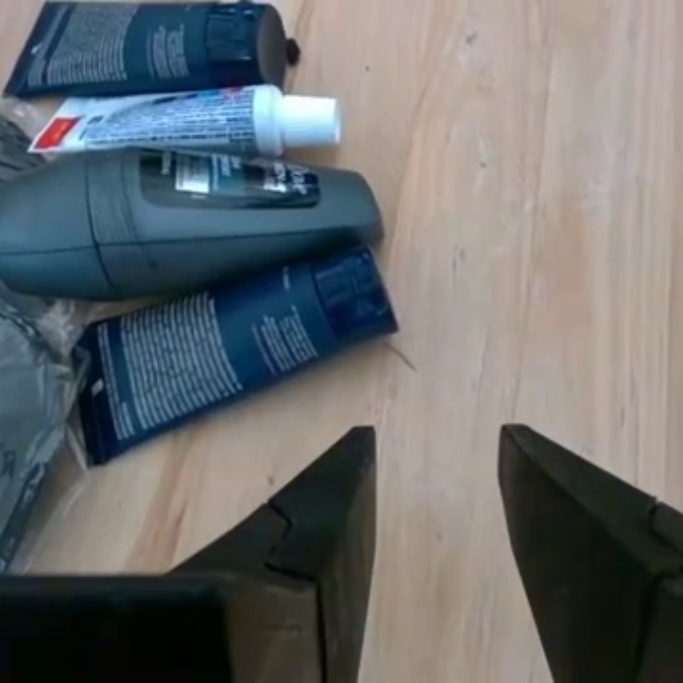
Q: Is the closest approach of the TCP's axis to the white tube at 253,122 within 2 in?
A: No.
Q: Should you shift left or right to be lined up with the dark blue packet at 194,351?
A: Left, judging by the image.
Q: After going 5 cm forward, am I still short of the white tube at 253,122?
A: Yes.
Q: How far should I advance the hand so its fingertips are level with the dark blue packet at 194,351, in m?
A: I'd say 0.071 m.
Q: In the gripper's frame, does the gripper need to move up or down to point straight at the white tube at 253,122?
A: Shift up.
